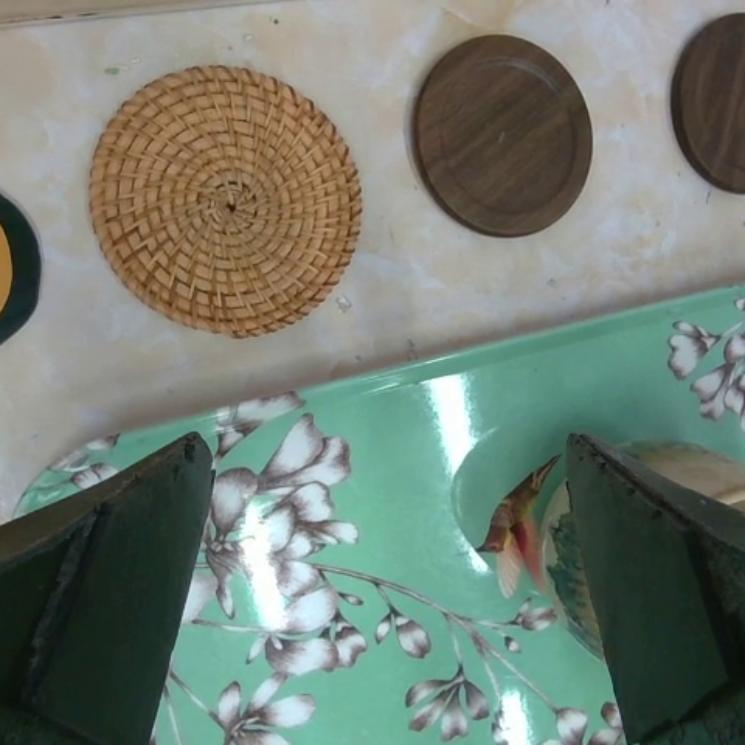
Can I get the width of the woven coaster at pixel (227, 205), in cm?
10.6cm

